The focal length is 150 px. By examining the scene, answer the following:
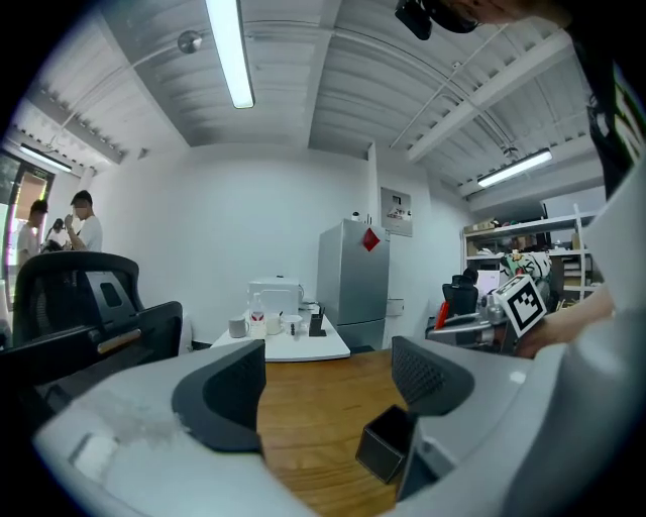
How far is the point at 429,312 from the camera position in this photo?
1818 millimetres

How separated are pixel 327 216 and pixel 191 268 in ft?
5.540

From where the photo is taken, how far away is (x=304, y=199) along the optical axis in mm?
1666

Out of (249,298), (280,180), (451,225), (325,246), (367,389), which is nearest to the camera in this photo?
(367,389)

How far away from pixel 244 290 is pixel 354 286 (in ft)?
3.824

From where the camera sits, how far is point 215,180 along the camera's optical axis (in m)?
1.450

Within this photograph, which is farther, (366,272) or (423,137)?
(423,137)

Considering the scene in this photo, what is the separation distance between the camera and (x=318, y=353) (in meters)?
0.568

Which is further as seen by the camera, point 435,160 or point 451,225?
point 451,225

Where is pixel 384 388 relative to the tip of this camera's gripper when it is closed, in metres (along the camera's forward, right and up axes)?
(0.270, 0.169, -0.347)

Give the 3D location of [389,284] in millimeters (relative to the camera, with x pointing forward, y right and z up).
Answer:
(1664, 702, -263)

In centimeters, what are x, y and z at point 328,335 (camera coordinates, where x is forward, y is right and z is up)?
(74.6, 0.3, -38.9)

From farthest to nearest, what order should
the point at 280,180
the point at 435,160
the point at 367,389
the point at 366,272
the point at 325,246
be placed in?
the point at 435,160 → the point at 280,180 → the point at 325,246 → the point at 366,272 → the point at 367,389

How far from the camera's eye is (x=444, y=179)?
7.130 ft

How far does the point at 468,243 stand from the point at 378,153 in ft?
7.117

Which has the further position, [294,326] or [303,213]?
[303,213]

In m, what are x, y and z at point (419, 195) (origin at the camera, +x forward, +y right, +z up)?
(1.801, 1.251, 0.906)

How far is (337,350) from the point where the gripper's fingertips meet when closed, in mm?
590

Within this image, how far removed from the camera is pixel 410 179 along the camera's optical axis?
1.779m

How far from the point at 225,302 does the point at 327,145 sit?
236.9cm

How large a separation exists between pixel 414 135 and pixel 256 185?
81.71 inches

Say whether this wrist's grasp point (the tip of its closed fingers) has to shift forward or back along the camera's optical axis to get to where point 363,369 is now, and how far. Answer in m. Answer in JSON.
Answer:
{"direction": "forward", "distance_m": 0.388}

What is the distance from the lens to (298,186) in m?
1.655

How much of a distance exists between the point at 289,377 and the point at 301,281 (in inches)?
48.17

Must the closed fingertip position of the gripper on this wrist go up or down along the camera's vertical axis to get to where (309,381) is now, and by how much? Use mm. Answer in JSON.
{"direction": "down", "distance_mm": 344}

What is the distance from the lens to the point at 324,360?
0.552 metres

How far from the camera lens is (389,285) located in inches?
65.52
